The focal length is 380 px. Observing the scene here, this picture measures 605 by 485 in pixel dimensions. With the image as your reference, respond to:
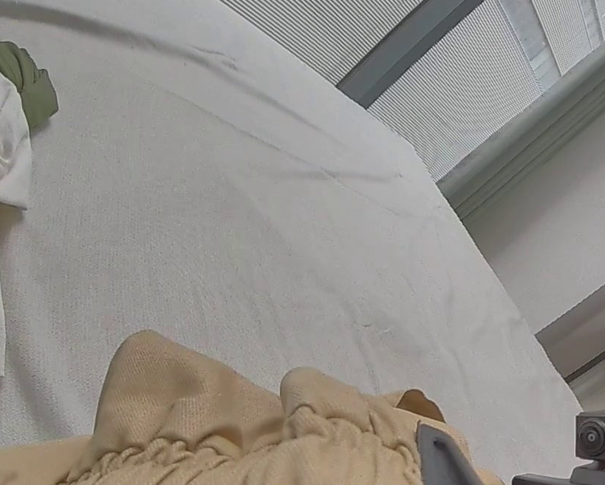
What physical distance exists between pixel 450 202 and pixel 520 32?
0.906 meters

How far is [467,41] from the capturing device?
131.2cm

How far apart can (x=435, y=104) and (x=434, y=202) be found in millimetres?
588

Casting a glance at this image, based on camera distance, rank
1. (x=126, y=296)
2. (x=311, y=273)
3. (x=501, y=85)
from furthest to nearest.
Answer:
(x=501, y=85)
(x=311, y=273)
(x=126, y=296)

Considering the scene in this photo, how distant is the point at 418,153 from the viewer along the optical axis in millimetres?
1728

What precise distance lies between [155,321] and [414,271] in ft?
1.634

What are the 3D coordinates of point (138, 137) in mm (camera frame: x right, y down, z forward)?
(-173, -105, 388)

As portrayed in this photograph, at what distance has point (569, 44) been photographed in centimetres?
138.8

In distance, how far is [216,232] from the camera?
0.386 meters

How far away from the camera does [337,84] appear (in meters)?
1.455

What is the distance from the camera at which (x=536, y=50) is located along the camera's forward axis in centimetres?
138.9

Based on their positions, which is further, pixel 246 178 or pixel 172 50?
pixel 172 50

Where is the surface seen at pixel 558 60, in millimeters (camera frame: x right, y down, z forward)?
(1197, -899, 1450)

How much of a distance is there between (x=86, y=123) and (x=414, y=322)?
18.82 inches

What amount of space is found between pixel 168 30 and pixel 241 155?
0.284 meters

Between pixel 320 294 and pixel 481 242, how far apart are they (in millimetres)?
1832

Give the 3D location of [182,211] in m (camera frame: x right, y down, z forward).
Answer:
(-0.116, -0.029, 0.371)

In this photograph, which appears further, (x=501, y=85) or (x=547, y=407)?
(x=501, y=85)

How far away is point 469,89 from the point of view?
4.915 feet

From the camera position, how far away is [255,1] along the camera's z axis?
1.110 m

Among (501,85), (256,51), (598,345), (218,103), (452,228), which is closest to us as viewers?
(218,103)

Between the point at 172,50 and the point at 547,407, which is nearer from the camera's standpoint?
the point at 172,50

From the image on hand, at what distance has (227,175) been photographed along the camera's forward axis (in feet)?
1.510
